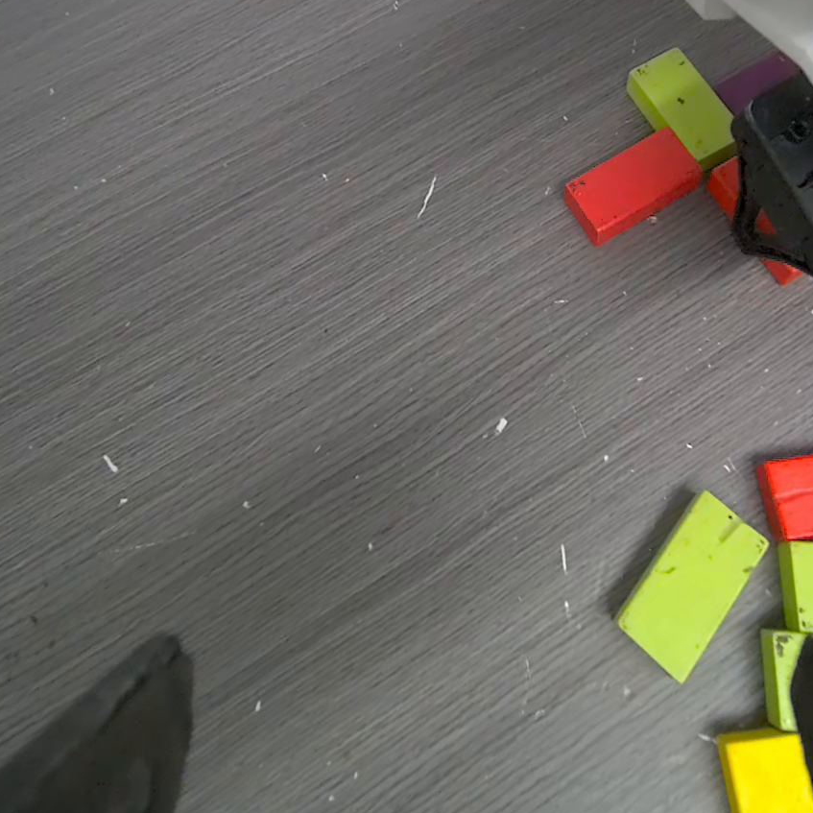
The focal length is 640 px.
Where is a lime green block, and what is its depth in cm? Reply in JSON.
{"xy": [672, 615], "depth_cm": 23.7}
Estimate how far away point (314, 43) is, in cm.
37.2
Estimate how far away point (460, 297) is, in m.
0.31
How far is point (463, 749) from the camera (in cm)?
24.0
